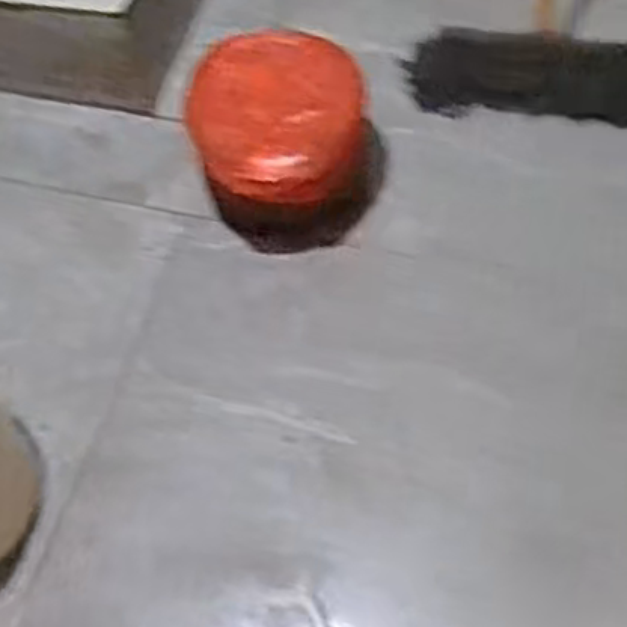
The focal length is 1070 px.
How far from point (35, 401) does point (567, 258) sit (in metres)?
0.904

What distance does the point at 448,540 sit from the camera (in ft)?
5.247

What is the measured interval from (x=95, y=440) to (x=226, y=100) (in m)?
0.582

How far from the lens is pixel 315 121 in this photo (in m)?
1.778

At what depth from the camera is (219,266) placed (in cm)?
185.2

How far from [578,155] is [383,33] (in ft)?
2.575

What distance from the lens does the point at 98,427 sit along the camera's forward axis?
66.65 inches

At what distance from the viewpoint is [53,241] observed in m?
1.932

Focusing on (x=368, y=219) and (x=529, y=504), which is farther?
(x=368, y=219)

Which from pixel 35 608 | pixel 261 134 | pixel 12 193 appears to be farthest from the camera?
pixel 12 193

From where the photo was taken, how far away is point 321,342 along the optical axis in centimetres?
174.0

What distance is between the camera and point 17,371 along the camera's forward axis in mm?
1760

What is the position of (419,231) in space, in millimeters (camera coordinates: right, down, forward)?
(187, -145, 1865)

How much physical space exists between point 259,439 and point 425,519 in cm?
27.3

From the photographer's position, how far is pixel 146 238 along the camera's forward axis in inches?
74.86

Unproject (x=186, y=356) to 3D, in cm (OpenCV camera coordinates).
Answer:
(-20.6, 6.8, 174.1)

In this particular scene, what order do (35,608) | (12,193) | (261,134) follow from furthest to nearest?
(12,193) → (261,134) → (35,608)

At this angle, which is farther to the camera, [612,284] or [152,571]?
[612,284]

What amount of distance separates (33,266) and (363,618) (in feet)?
2.805

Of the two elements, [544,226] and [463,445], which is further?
[544,226]

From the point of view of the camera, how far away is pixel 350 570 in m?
1.561

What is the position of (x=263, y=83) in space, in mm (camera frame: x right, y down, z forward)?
(-85, -388, 1774)

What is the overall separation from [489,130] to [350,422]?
642 mm
